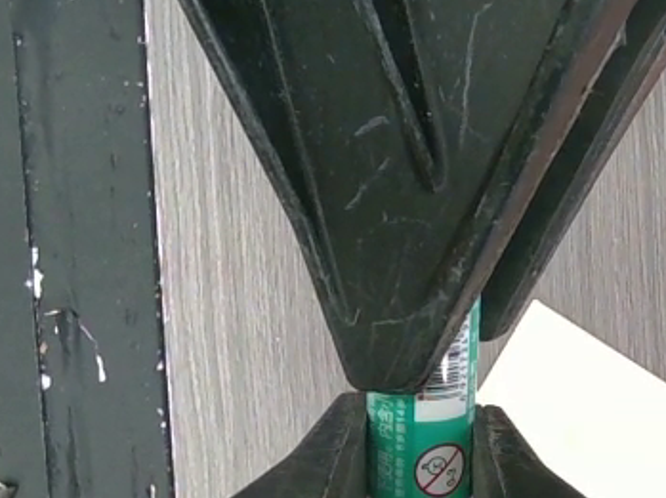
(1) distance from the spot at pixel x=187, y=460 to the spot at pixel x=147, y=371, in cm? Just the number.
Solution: 5.2
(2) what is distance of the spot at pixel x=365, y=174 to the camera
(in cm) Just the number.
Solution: 10.8
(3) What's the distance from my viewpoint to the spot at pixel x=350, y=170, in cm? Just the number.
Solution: 10.9
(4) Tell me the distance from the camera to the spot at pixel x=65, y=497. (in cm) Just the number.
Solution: 39.4
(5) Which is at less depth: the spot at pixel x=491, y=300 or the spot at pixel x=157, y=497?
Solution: spot at pixel x=491, y=300
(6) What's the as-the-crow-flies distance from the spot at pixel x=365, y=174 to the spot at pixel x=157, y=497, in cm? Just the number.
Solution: 33.5
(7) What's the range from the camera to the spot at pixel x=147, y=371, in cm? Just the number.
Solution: 39.8
